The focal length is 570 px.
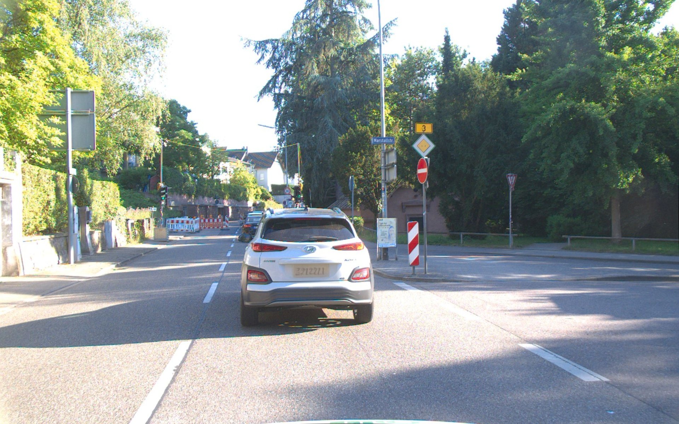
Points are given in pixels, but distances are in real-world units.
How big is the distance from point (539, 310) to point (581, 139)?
55.0 feet

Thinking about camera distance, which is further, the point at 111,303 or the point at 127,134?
the point at 127,134

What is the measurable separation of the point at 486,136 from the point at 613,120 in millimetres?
5623

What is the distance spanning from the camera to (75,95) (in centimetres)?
1910

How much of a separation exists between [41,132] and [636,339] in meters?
17.7

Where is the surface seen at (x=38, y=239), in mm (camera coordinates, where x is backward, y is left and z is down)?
(-17156, 9222, 885)

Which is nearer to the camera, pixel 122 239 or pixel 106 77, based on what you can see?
pixel 106 77

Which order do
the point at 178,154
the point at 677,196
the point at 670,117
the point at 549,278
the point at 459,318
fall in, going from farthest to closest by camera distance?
the point at 178,154, the point at 677,196, the point at 670,117, the point at 549,278, the point at 459,318

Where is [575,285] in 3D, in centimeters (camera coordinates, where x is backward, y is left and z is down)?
(-1249, -504, 160)

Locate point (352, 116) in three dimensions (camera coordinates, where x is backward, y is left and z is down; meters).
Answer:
(-56.05, -0.69, -8.68)

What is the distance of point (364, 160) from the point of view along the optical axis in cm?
3403

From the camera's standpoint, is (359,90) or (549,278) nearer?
(549,278)

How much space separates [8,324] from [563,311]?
27.9 ft

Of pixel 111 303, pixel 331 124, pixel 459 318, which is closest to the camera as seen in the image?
pixel 459 318

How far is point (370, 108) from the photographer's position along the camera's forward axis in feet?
186

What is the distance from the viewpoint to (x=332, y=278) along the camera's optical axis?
275 inches

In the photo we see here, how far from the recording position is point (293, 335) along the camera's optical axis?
6858 mm

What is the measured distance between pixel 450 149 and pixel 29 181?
1947 centimetres

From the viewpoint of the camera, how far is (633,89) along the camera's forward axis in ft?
77.1

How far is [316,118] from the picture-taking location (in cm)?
6216

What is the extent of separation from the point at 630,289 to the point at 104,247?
21.1 metres

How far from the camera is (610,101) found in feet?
80.3

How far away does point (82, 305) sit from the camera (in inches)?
404
